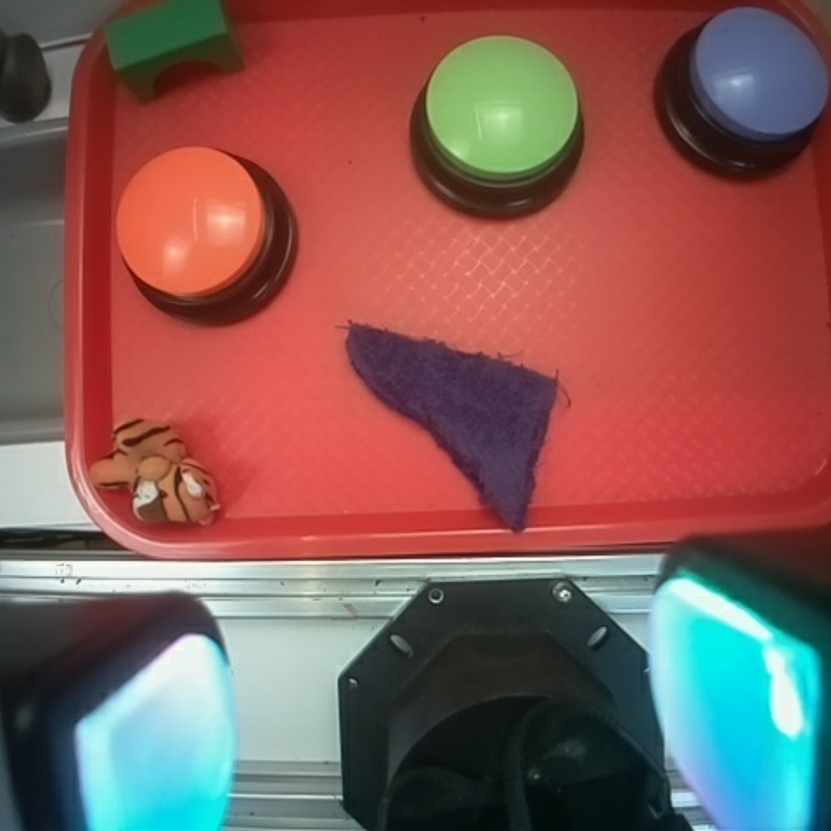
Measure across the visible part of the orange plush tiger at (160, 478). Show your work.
Actual size ≈ 5.7 cm
Edges: (114, 444), (213, 517)
Apparent size = √((213 − 114)² + (517 − 444)²) = 123 px
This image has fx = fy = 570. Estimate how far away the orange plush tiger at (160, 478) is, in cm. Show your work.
Distance = focal length × actual size / apparent size = 570 × 5.7 / 123 = 26.4 cm
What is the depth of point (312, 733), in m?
0.29
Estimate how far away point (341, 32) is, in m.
0.30
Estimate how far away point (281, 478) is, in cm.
29.3
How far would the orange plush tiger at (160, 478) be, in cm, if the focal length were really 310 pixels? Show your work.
Distance = focal length × actual size / apparent size = 310 × 5.7 / 123 = 14.4 cm
